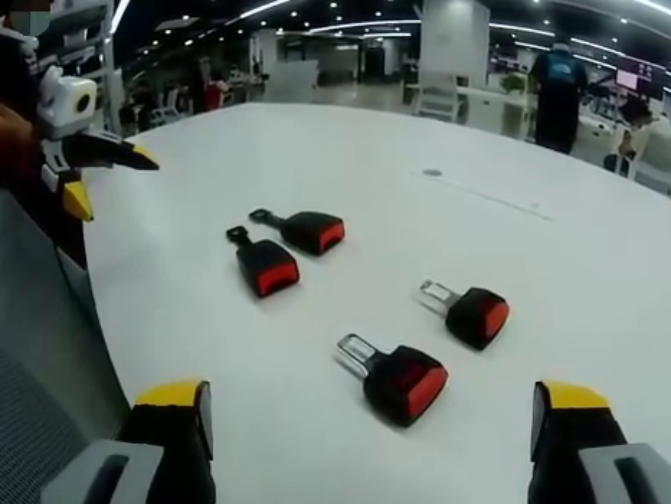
- Work out how far the spot at (350, 18) is from the spot at (562, 284). I need it in metres. Round it. Tell me briefly.
- The real-world distance between the spot at (350, 18) and the spot at (562, 284) is approximately 6.7 m.
- How much is the distance from the spot at (562, 295) to the spot at (460, 36) (metres)? Round it. Tell me briefly.
- Measured in 3D, the distance from the spot at (562, 295) to the spot at (460, 36) is 5.6 m.
- I want to know how far the spot at (350, 18) is from the camera. I need it in metres. Round it. Tell me briefly.
- Measured from the camera, the spot at (350, 18) is 4.9 m away.
- Tell me how far it is between the spot at (500, 59) and the spot at (403, 25). I need it in metres. Round it. Tell me briefly.
- The distance separating the spot at (500, 59) and the spot at (403, 25) is roughly 1.9 m.
- What is the distance between the camera and the spot at (562, 295) (metres)? Round it. Tell me briefly.
- Seen from the camera, the spot at (562, 295) lies at a depth of 0.3 m.
- Answer this for the image: the spot at (403, 25) closer to the camera than the spot at (562, 284)?
- No.
- So is the spot at (460, 36) further from the camera than 2 m, would you say?
- Yes.
